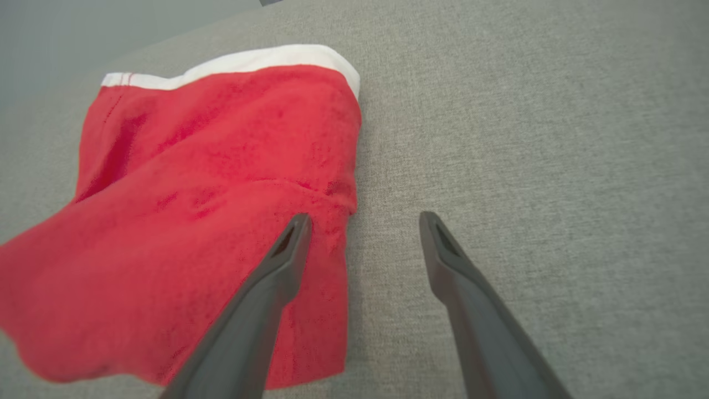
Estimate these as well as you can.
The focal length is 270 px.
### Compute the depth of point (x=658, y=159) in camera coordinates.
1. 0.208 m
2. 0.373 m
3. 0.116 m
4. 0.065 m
3

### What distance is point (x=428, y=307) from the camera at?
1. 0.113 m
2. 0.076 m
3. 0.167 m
1

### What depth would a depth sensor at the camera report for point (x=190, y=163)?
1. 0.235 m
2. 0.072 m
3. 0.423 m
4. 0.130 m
4

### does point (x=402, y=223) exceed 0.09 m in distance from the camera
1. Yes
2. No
1

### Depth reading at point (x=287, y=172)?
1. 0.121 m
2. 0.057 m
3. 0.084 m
1

